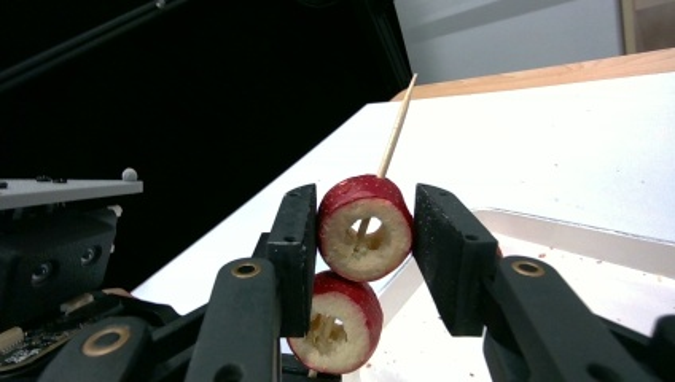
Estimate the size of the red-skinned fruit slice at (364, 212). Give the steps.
Physical size ~ 2.6 cm
Edges: (364, 175), (364, 280)
Size in pixels = 280 - 175 = 105 px
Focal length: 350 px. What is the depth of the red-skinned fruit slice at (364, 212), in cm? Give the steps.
Distance from the camera = focal length * physical size / size in pixels = 350 * 2.6 / 105 = 8.7 cm
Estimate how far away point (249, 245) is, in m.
0.398
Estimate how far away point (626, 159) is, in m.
0.238
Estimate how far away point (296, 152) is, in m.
1.366
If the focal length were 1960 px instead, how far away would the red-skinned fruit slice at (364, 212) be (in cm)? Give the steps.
Distance from the camera = focal length * physical size / size in pixels = 1960 * 2.6 / 105 = 48.5 cm
